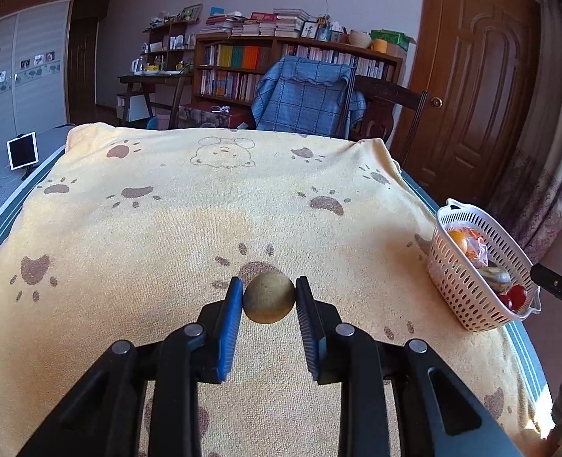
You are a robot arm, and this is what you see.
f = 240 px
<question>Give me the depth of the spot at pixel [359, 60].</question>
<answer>Looks like 111.3 centimeters.</answer>
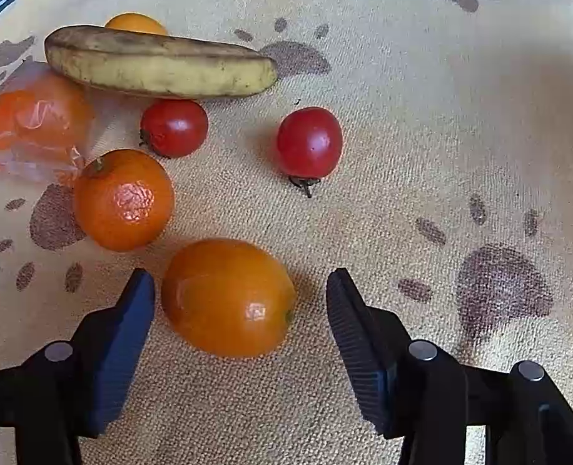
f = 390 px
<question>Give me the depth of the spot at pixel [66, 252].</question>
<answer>Looks like 14.7 centimeters.</answer>
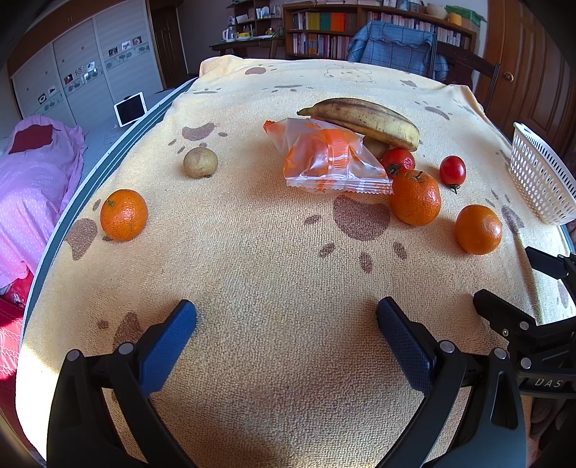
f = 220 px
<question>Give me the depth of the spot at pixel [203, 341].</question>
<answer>Looks like 9.9 centimeters.</answer>
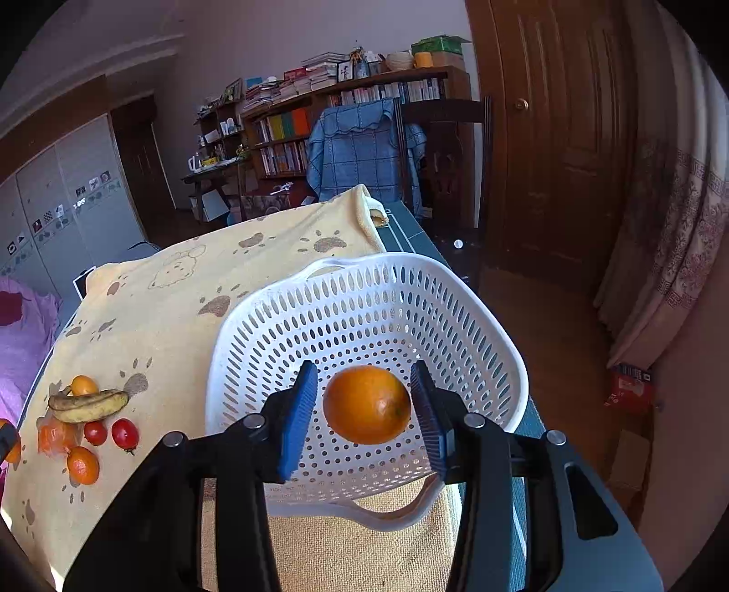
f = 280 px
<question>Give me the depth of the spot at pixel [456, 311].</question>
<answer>Looks like 18.1 centimeters.</answer>
